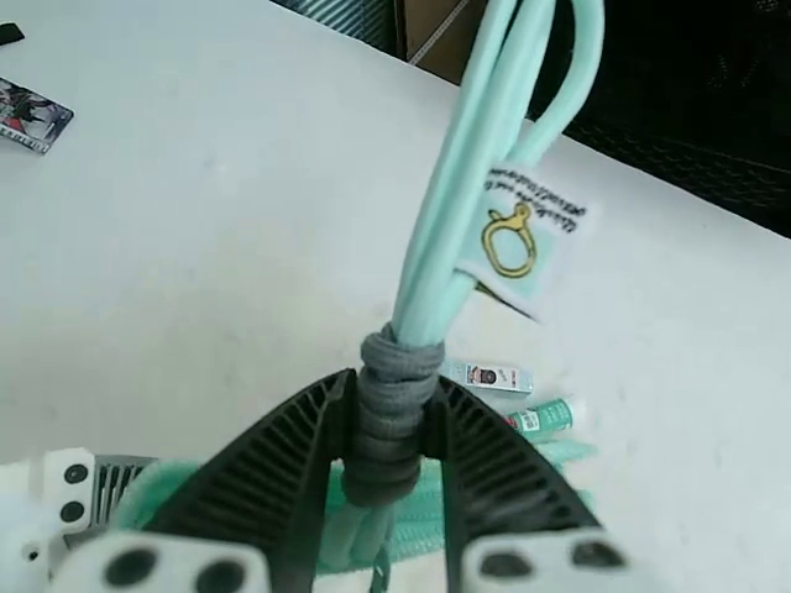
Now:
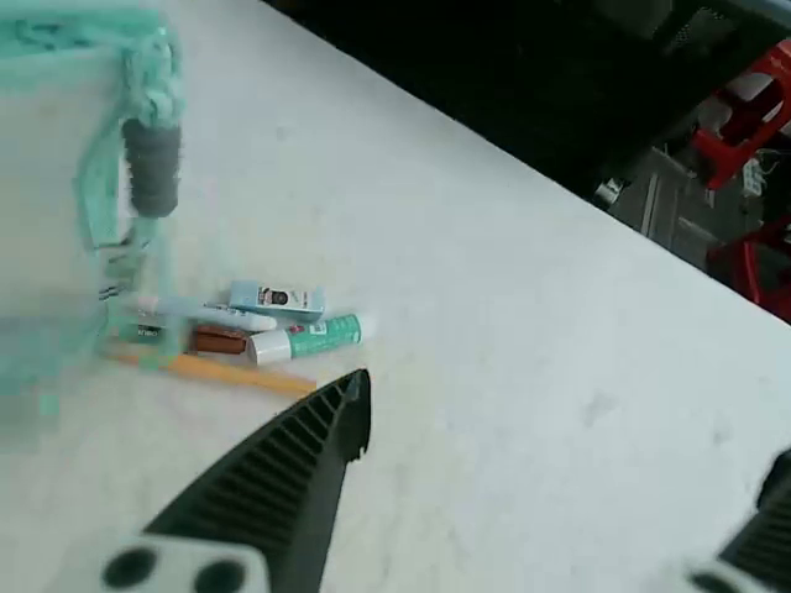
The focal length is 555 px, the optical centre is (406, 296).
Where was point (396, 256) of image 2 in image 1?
[605, 332]
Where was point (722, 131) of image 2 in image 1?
out of view
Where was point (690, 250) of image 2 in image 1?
out of view
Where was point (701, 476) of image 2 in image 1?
out of view
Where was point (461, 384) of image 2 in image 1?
[686, 480]
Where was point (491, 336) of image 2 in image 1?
[720, 425]
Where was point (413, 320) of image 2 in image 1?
[627, 403]
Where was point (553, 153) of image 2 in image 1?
[779, 206]
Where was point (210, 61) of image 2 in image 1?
[422, 148]
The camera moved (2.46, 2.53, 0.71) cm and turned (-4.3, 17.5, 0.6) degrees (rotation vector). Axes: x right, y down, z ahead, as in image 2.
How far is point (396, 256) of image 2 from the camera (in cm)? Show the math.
Match in image 1: (605, 332)
Lens distortion: small
With the camera's turn undone = (605, 332) rotated by (4.3, -17.5, -0.6) degrees = (427, 288)
Shift in y = 288 − 256 = 32 px
Pixels from centre = 288 − 296 = -8 px
Depth = (focal length × move down − pixels from centre × move ahead) / shift = (555 × 2.53 − (-8) × 0.71) / 32 = (1404.15 − (-5.68)) / 32 = 1409.83 / 32 = 44.1 cm
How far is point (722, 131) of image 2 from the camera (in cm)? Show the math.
Match in image 1: out of view, so can't triangulate
Depth by eye ≈ 210.0 cm
